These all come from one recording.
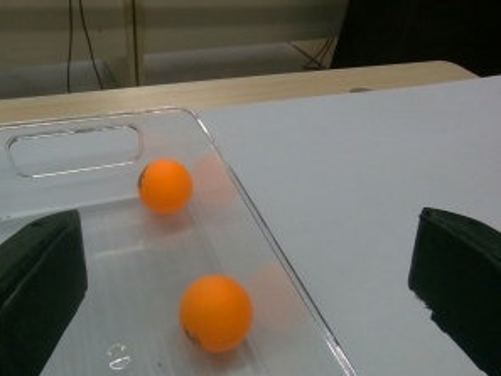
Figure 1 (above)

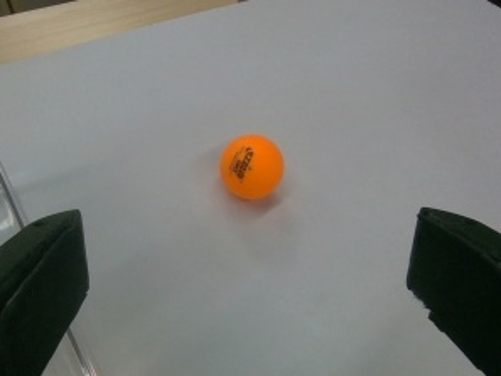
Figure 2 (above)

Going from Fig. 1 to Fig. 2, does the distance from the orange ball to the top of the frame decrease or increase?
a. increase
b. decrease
b.
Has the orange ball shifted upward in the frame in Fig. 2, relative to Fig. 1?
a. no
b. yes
b.
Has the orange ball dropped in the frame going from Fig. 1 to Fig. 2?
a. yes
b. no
b.
